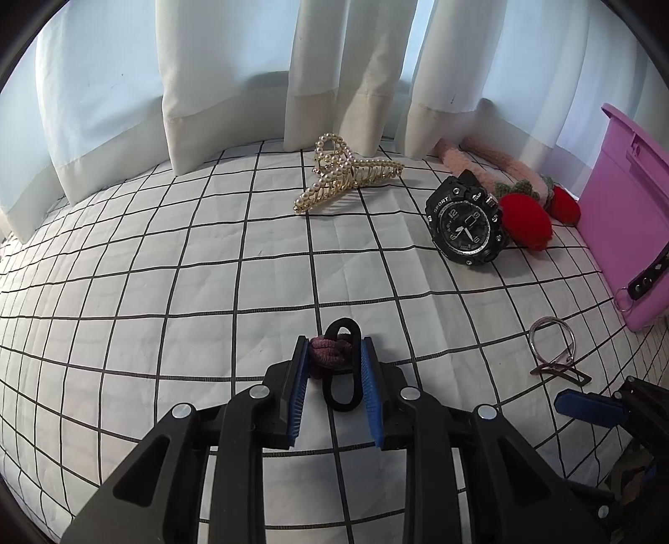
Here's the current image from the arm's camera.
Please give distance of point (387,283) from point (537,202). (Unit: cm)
18.2cm

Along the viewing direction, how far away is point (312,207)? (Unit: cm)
19.2cm

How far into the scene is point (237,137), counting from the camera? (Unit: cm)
25.6cm

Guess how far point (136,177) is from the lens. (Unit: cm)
22.8cm

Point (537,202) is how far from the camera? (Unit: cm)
18.1cm

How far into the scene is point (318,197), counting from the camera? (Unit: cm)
18.6cm

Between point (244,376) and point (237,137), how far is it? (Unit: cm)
26.7cm

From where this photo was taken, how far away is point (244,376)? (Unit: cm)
11.7cm

